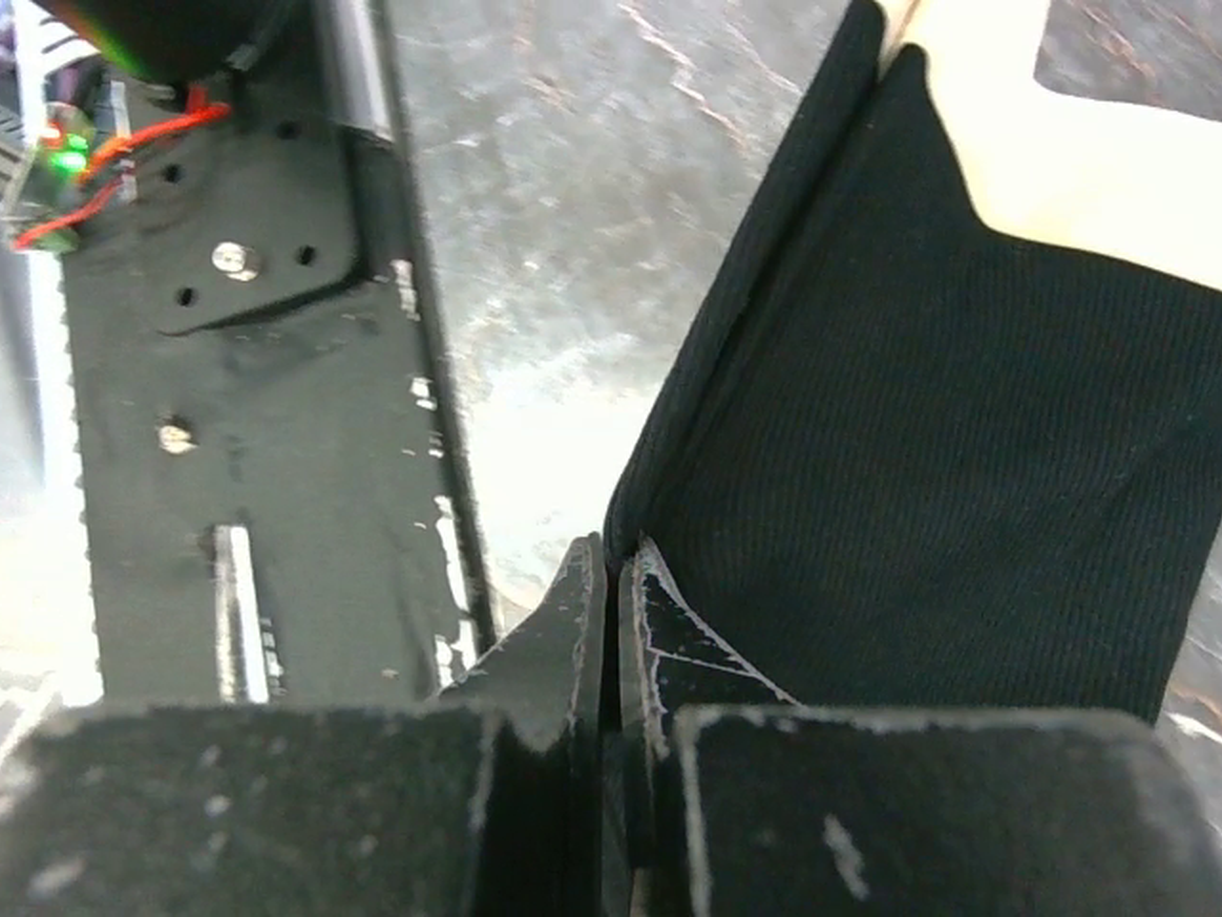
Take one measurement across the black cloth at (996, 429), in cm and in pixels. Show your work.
Physical size ≈ 11.5 cm
Edge pixels: (711, 291), (1213, 535)
Size in the image = √((1213 - 711)² + (535 - 291)²) = 558 px
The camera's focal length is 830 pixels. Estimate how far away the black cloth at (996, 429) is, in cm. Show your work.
Distance = focal length × physical size / size in the image = 830 × 11.5 / 558 = 17.1 cm
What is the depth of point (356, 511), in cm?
22.5
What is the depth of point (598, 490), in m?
0.21
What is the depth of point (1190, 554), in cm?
16.8
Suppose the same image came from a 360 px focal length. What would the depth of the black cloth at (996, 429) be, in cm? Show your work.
Distance = focal length × physical size / size in the image = 360 × 11.5 / 558 = 7.4 cm
